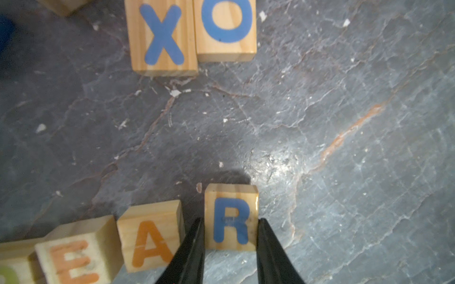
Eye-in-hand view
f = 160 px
For a 0.044 m opening, is the block at [231, 200] narrow enough?
Options: Yes | No
Answer: Yes
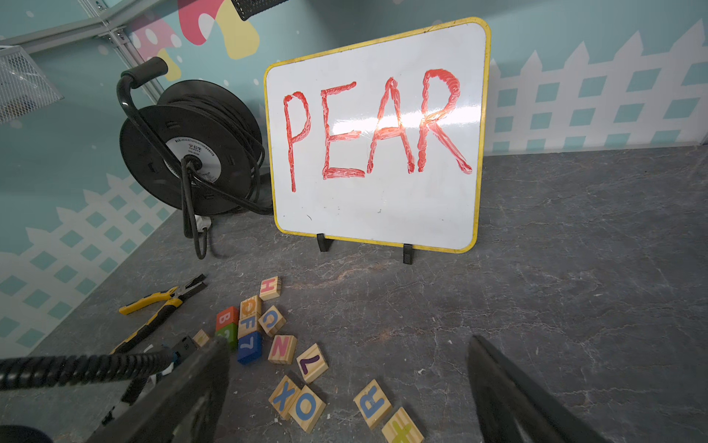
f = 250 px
For a 0.2 m opening, is the whiteboard at [399, 196] narrow enough?
Options: No | Yes
Answer: No
